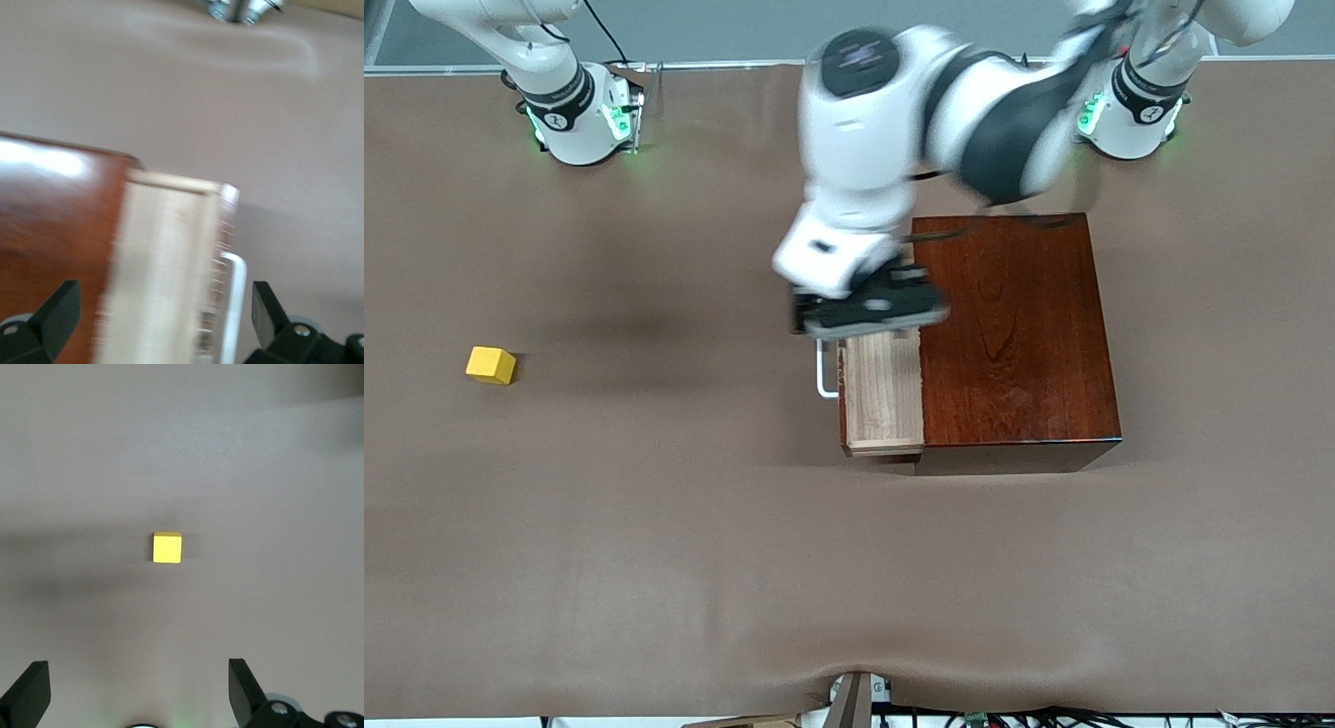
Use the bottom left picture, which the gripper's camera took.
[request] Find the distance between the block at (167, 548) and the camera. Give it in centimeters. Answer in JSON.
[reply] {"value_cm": 54.6}
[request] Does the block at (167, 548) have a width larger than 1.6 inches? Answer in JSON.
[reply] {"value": true}
